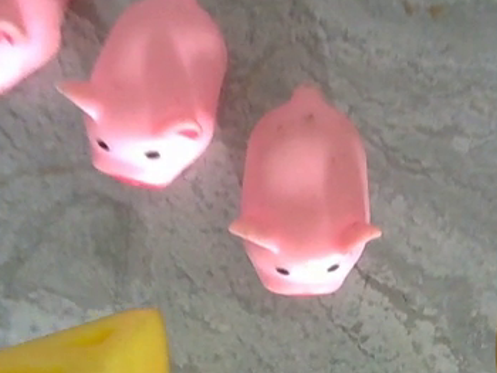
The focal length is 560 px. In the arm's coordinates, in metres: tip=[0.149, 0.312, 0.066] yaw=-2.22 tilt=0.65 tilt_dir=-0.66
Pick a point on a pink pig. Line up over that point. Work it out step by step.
Pink pig: pixel (304, 229)
Spot straight below the gripper: (331, 302)
Offset right in the image ≈ -0.006 m
Offset up in the image ≈ 0.018 m
Image right, in the arm's axes = (cos(yaw), sin(yaw)) = (cos(-2.22), sin(-2.22)) = (-0.605, -0.797)
Image up, in the arm's axes = (-sin(yaw), cos(yaw)) = (0.797, -0.605)
Move = offset right × image right + offset up × image up = -0.006 × (-0.605, -0.797) + 0.018 × (0.797, -0.605) = (0.018, -0.006) m
New position = tip + move = (0.149, 0.312) + (0.018, -0.006) = (0.167, 0.306) m
Length of the move = √(0.018² + (-0.006)²) = 0.019 m
Lined up before the move (within 0.02 m)? 0.019 < 0.02, so yes
